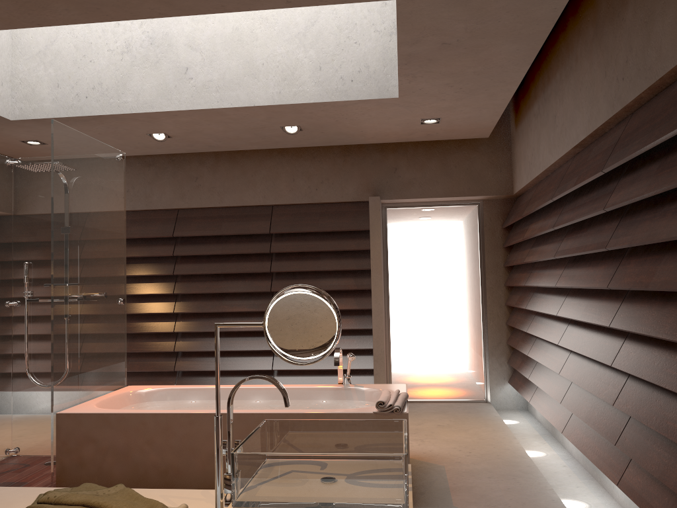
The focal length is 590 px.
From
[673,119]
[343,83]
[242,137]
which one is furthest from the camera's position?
[242,137]

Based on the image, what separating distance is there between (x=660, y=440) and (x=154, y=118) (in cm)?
390

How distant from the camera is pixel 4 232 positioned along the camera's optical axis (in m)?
4.30

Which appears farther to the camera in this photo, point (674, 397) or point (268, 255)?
point (268, 255)

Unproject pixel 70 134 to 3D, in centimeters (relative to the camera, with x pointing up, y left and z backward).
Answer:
(73, 165, -361)

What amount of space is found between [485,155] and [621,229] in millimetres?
2957

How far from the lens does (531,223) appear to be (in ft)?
15.8

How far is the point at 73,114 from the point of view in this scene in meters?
4.40

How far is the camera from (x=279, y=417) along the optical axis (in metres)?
3.21

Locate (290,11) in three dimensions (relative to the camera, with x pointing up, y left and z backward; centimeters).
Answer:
(176, 35, -426)

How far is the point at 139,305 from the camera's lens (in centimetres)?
587

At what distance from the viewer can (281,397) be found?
13.1 feet

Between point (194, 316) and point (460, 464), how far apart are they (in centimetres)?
310

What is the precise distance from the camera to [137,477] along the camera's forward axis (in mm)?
3277

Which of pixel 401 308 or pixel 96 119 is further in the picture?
pixel 401 308

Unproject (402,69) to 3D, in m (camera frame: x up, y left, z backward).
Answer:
(1.13, -0.39, -3.59)

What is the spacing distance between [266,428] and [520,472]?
252cm

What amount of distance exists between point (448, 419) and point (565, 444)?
1044 mm

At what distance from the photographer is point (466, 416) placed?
17.0 ft

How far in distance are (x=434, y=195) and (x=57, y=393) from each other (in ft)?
12.0

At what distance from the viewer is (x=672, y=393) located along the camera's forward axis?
2367mm

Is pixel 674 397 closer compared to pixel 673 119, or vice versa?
pixel 673 119

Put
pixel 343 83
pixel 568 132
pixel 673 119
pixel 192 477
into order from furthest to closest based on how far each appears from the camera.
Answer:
pixel 343 83 > pixel 568 132 > pixel 192 477 > pixel 673 119
